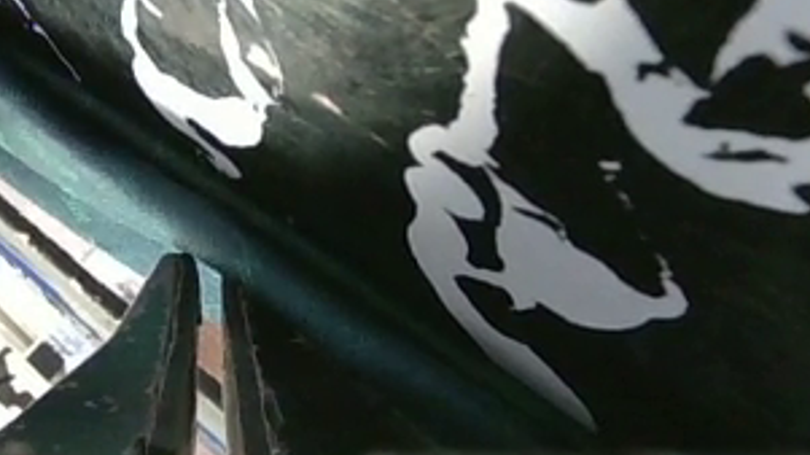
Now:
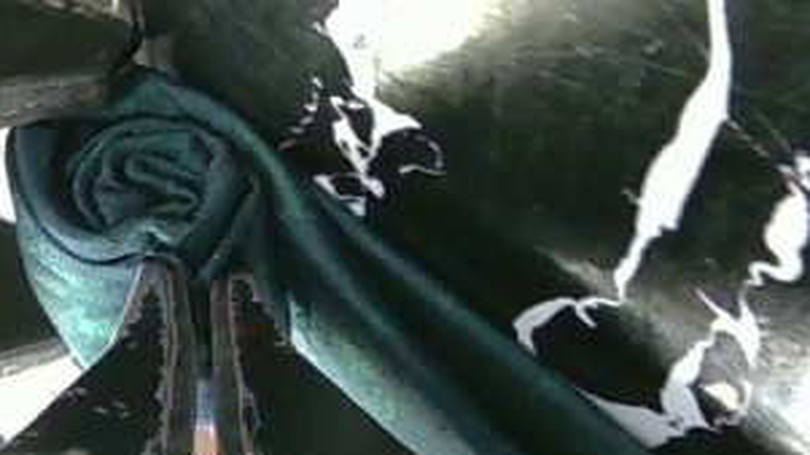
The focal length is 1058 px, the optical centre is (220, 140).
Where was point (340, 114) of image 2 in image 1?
out of view
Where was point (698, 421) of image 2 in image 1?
[265, 99]
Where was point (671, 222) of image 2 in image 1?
out of view
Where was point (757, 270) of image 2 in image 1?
out of view
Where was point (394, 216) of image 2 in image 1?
out of view
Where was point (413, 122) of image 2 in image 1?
out of view
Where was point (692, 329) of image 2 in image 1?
out of view
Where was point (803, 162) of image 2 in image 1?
out of view
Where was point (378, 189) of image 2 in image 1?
out of view
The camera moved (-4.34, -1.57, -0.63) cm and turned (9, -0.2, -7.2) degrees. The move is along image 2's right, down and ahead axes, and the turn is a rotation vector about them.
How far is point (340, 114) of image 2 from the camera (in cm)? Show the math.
Match in image 1: out of view, so can't triangulate
Depth by eye ≈ 12.5 cm
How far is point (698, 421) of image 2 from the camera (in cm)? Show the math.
Match in image 1: (265, 99)
Lens distortion: small
With the camera's turn undone = (265, 99) rotated by (-9, 0.2, 7.2) degrees = (263, 272)
Shift in x = 263 − 698 = -435 px
Pixels from centre = 263 − 220 = 43 px
Depth = (focal length × move right − pixels from centre × move ahead) / shift = (1058 × (-4.34) − 43 × (-0.63)) / (-435) = (-4591.72 − (-27.09)) / (-435) = -4564.63 / (-435) = 10.5 cm
